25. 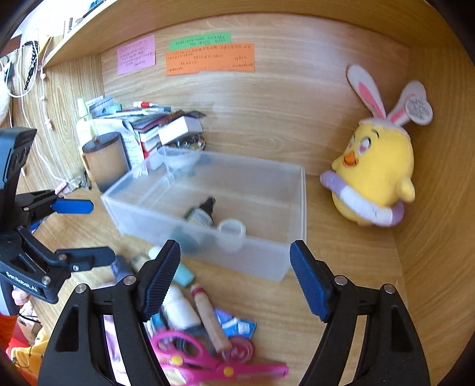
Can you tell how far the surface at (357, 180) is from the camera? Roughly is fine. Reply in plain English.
The depth is 0.22 meters.
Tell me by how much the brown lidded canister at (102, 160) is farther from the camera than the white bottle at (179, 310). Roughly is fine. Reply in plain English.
0.14 meters more distance.
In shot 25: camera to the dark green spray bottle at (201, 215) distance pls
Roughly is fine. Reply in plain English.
Approximately 0.23 meters.
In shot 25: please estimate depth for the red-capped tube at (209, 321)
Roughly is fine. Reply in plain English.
0.14 meters from the camera.
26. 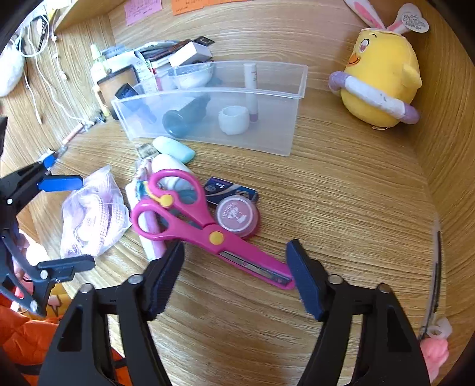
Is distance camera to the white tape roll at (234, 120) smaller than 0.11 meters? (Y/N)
N
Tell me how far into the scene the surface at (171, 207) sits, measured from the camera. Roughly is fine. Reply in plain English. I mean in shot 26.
Roughly 0.12 meters.
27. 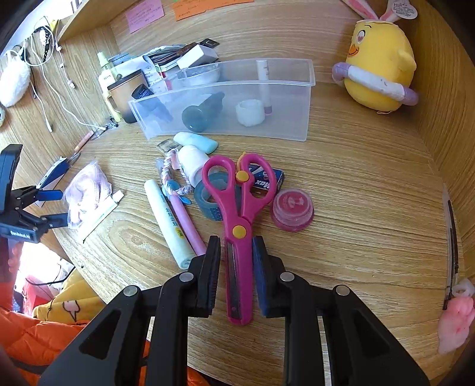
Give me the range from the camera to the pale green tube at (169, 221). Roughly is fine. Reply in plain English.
The camera is 0.14 meters from the pale green tube at (169, 221).
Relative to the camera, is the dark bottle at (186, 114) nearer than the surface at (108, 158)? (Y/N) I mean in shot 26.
Y
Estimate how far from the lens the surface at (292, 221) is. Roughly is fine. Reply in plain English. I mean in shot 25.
0.25 meters, roughly.
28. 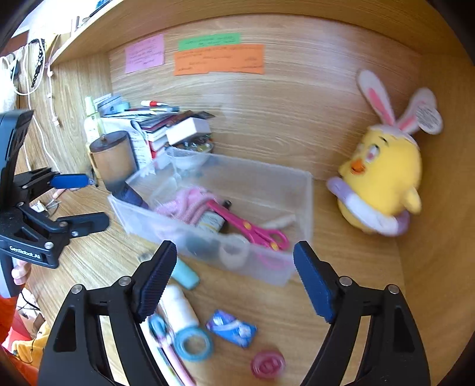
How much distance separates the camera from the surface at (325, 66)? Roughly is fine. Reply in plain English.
Maybe 0.24 meters.
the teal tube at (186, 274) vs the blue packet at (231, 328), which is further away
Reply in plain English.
The teal tube.
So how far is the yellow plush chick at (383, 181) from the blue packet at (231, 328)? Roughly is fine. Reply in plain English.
Roughly 0.26 meters.
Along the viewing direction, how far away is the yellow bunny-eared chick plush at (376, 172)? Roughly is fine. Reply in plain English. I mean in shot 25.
Roughly 0.19 meters.
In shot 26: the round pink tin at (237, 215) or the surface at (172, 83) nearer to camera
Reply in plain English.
The round pink tin at (237, 215) is closer.
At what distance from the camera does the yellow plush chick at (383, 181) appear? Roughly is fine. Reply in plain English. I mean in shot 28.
The yellow plush chick at (383, 181) sits about 0.19 meters away.
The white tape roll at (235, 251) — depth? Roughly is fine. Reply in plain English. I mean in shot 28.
Close to 0.18 meters.
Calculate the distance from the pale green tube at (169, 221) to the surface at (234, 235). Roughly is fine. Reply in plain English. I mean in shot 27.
Estimated: 0.06 meters.
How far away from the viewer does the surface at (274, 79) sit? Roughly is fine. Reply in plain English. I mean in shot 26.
0.25 meters, roughly.
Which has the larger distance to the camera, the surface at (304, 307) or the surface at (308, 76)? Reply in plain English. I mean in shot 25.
That would be the surface at (308, 76).
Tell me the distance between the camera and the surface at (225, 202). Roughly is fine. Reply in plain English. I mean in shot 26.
Close to 0.13 meters.
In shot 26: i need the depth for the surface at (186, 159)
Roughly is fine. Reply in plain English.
Roughly 0.19 meters.
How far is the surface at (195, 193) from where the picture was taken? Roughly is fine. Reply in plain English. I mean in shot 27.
Around 0.15 meters.
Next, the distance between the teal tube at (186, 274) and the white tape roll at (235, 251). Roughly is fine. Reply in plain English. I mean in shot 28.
0.07 meters
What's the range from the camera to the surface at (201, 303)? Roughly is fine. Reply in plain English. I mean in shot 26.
Its depth is about 0.11 meters.
